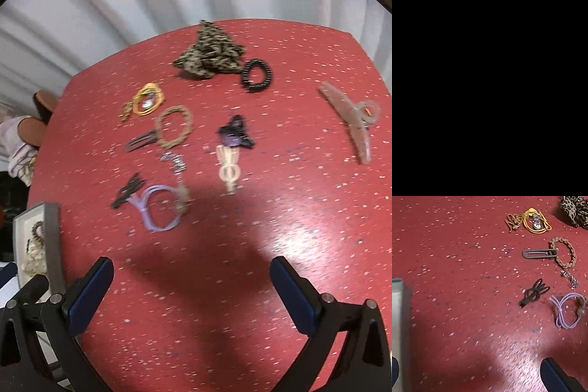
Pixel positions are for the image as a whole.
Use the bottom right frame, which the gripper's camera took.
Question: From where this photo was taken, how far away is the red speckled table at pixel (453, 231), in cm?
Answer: That's 26.5 cm.

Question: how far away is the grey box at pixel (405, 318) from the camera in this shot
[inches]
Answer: About 7.3 in from the camera.

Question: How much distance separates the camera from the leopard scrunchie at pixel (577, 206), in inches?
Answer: I'd say 11.2 in.

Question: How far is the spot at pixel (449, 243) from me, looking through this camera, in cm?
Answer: Roughly 25.5 cm from the viewpoint.

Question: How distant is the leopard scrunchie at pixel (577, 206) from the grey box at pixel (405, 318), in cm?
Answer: I get 36.8 cm.

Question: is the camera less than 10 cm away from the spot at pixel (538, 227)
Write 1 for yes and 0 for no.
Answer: 0

